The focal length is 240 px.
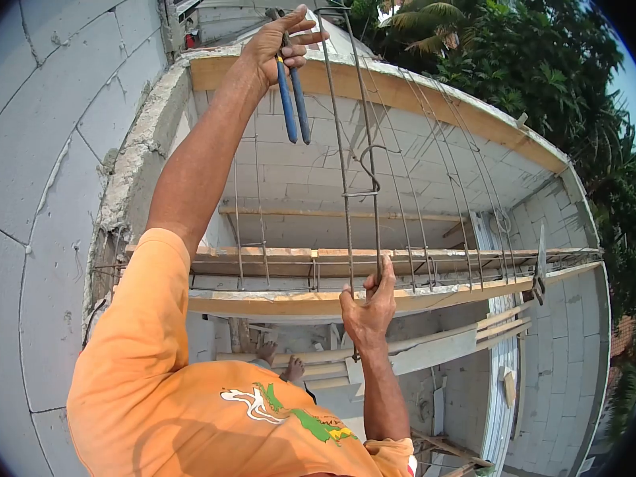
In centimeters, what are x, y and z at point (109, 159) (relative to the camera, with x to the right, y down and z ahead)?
(-56.6, -21.9, 45.6)

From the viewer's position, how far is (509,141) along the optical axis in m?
1.16

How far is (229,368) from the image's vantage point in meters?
0.34

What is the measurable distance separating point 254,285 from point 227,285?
0.240 ft

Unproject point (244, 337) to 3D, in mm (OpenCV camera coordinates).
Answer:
(-426, 585, 1309)

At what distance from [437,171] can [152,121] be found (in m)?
1.76

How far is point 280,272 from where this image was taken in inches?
23.64

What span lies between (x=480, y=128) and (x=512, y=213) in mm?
1587

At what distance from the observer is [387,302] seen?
33.1 cm

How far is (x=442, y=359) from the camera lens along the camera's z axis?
1.42m

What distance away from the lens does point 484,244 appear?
1962mm

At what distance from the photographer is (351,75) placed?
874mm

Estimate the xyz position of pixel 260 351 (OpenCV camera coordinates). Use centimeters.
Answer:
(-33.2, 67.2, 131.1)

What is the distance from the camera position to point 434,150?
1.38 metres

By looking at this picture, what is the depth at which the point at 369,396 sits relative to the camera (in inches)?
13.28

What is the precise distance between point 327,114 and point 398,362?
150.5 cm
